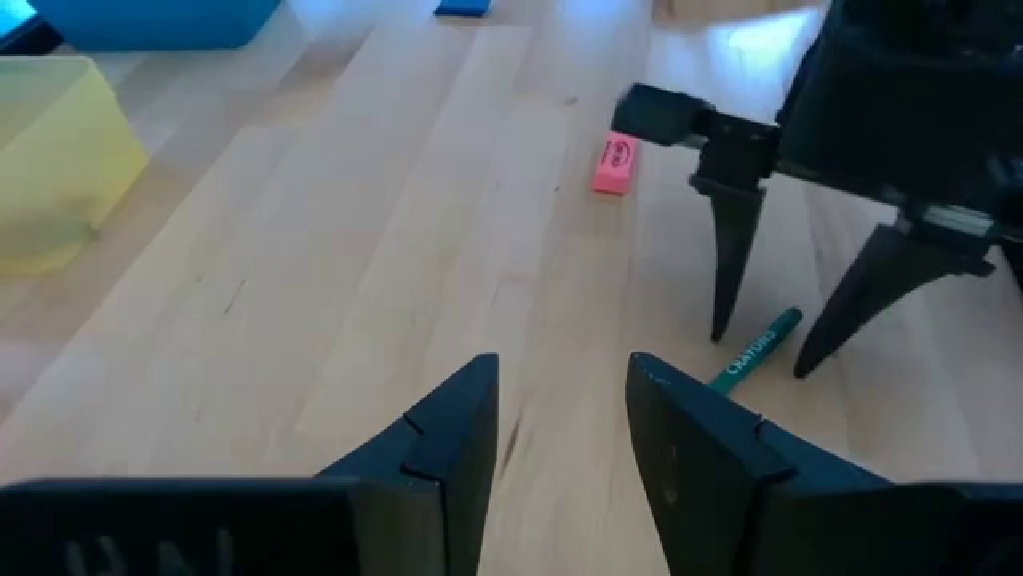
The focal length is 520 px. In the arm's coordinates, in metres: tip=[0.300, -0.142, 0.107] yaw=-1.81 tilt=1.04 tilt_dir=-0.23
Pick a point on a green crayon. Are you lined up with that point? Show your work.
Green crayon: at (758, 351)
Spot straight below the gripper: (547, 539)
Offset right in the picture: about 0.100 m
Offset up in the picture: about 0.078 m
Picture right, in the arm's axes = (cos(yaw), sin(yaw)) = (cos(-1.81), sin(-1.81)) = (-0.237, -0.972)
Picture up, in the arm's axes = (-sin(yaw), cos(yaw)) = (0.972, -0.237)
Move = offset right * picture right + offset up * picture up = 0.100 * (-0.237, -0.972) + 0.078 * (0.972, -0.237) = (0.052, -0.116) m
Target = tip + move = (0.300, -0.142) + (0.052, -0.116) = (0.352, -0.258) m
Distance to move = sqrt(0.052^2 + (-0.116)^2) = 0.127 m
Lined up (within 0.02 m)? 0.127 >= 0.02, so no
